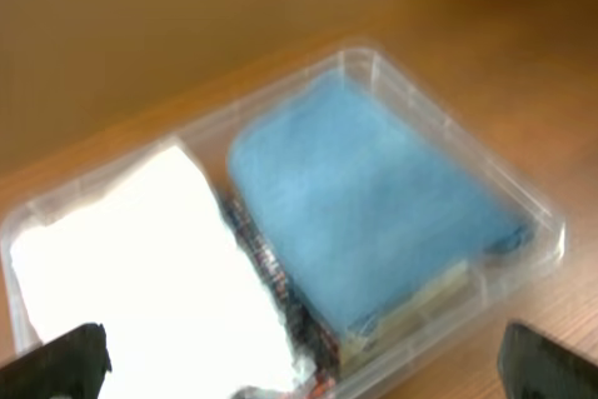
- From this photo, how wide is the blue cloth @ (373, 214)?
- 16.3 cm
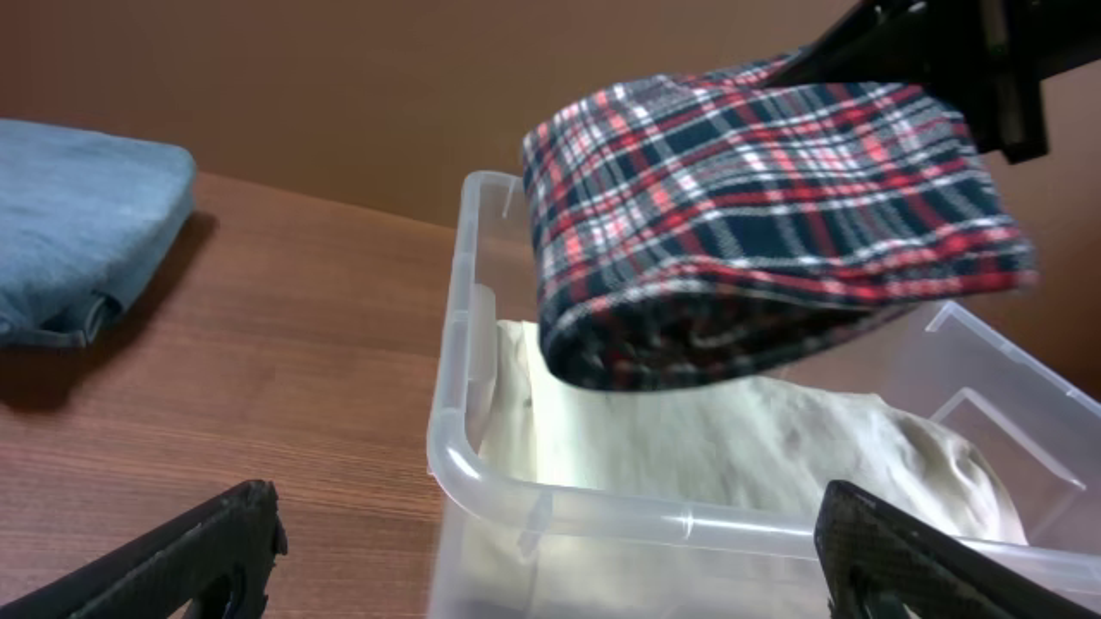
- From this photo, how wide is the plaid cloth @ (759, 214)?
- 16.0 cm
